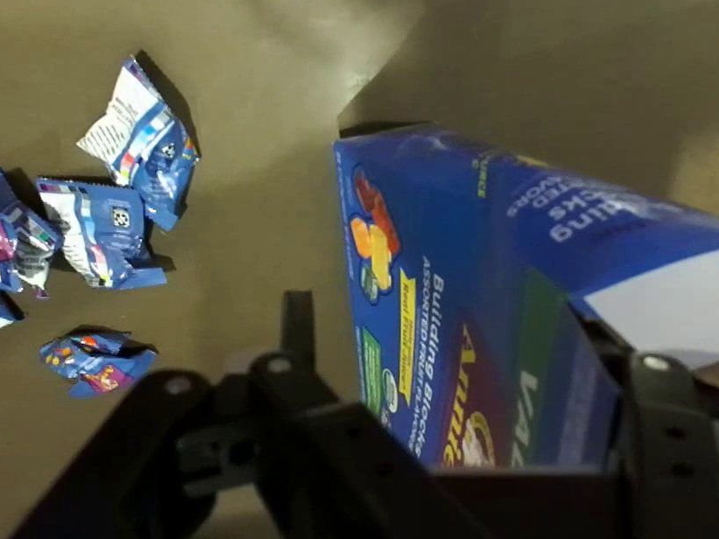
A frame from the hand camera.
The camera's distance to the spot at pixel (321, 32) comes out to 0.331 m.
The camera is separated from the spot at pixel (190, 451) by 0.109 m.
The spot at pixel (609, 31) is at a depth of 0.332 m.
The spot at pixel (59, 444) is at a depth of 0.504 m.
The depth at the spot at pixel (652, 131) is 0.360 m.
